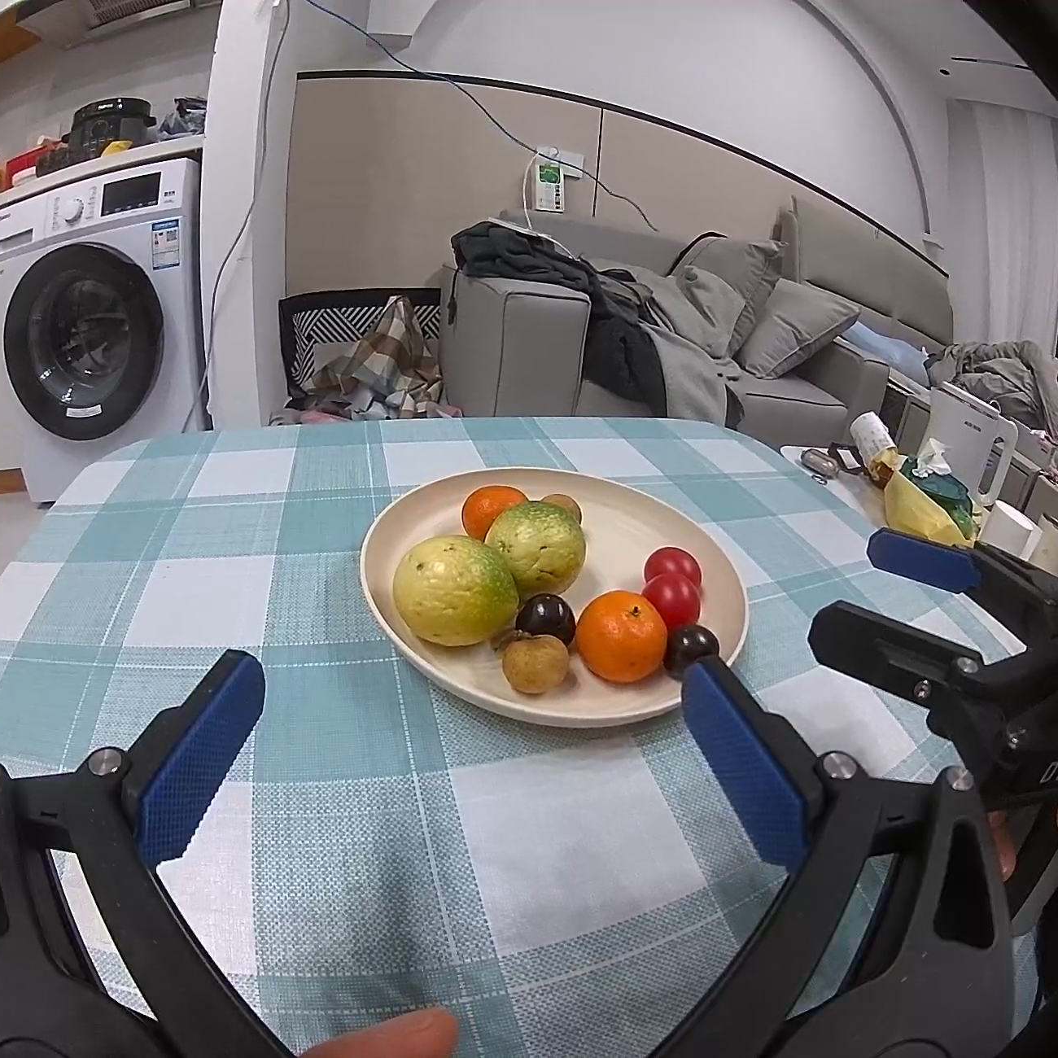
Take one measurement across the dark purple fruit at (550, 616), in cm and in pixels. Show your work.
Real span: about 2.5 cm
Endpoints: (521, 608), (575, 624)
Span in pixels = sqrt((575 - 521)^2 + (624 - 608)^2) = 56 px
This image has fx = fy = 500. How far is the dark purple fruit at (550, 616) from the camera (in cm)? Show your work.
Depth = focal length * real span / span in pixels = 500 * 2.5 / 56 = 22.3 cm
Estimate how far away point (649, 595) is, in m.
0.222
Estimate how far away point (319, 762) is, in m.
0.165
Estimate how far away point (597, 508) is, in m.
0.318
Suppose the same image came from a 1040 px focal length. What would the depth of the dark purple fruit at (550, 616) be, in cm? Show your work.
Depth = focal length * real span / span in pixels = 1040 * 2.5 / 56 = 46.4 cm
